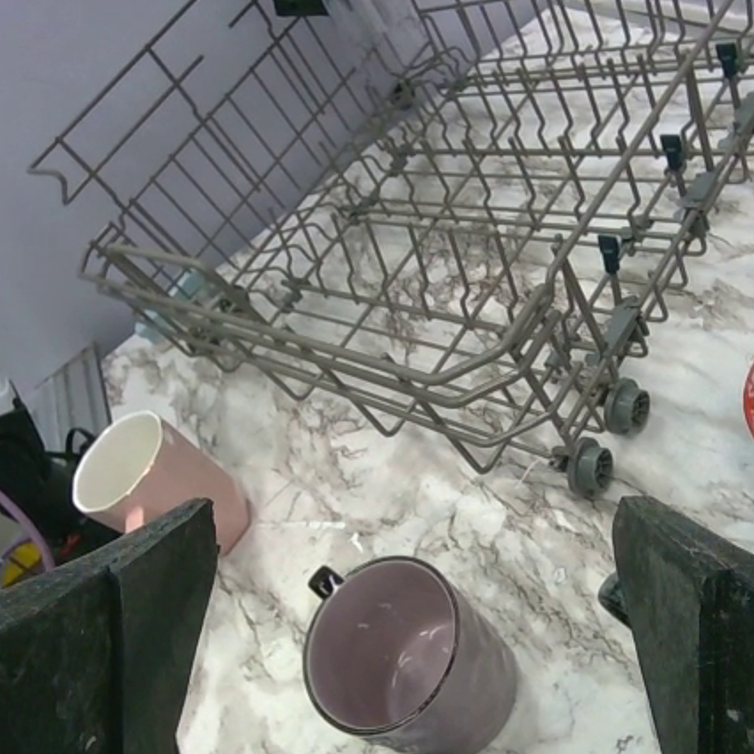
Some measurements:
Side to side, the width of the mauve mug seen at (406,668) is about 11.5 centimeters.
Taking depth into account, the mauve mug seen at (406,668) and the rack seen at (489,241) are 38.3 centimeters apart.
